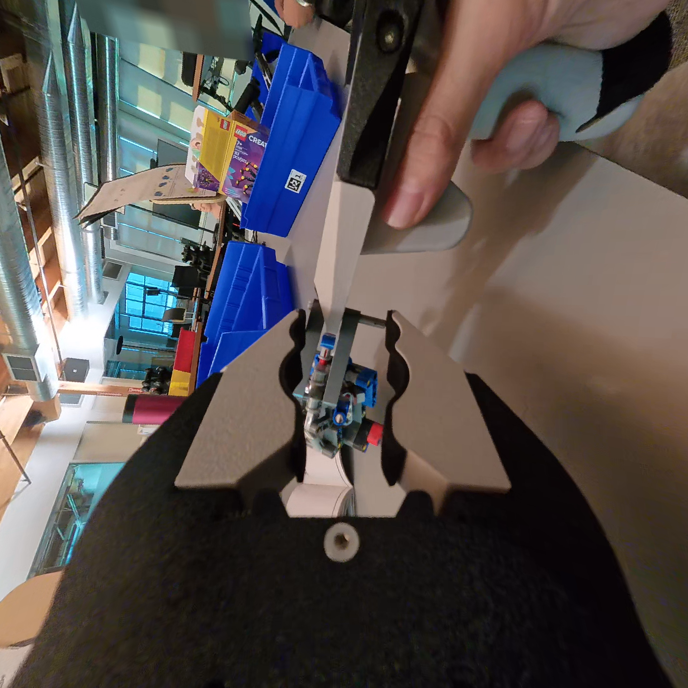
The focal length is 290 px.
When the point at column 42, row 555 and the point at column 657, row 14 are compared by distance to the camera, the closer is the point at column 657, row 14.
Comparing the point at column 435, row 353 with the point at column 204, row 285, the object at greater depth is the point at column 204, row 285.
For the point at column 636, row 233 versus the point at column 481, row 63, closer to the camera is the point at column 481, row 63.
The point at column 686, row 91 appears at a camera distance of 118 millimetres.
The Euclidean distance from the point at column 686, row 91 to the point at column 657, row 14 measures 46 millimetres.
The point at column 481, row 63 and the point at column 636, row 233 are 89 millimetres apart.
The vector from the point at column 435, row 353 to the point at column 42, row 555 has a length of 7504 millimetres.
